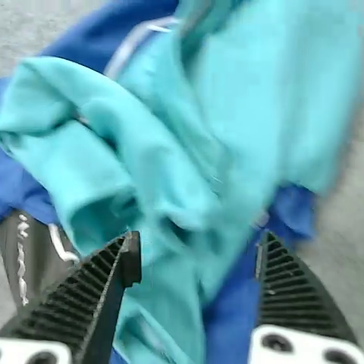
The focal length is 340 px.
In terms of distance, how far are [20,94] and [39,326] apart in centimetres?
15.6

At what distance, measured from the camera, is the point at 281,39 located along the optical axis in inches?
8.10

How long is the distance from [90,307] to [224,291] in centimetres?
15.1

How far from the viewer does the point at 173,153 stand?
7.13 inches

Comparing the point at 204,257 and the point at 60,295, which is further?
the point at 204,257

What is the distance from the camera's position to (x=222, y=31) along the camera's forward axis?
0.224 m

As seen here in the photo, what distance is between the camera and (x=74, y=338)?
0.259ft

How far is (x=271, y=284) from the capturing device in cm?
9.8

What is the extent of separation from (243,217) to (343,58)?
115 millimetres

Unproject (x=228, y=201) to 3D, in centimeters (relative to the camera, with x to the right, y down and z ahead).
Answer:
(2.6, 1.1, 20.0)

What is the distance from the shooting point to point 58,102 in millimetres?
200

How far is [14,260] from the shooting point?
8.70 inches

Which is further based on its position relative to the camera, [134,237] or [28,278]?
[28,278]

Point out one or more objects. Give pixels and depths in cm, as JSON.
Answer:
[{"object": "crumpled teal shirt", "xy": [224, 129], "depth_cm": 20.6}]

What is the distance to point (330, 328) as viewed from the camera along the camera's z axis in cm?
8.3

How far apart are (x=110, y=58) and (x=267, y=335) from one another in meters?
0.224

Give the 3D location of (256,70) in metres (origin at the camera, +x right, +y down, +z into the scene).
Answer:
(0.044, -0.066, 0.208)

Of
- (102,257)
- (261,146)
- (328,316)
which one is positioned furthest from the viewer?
(261,146)
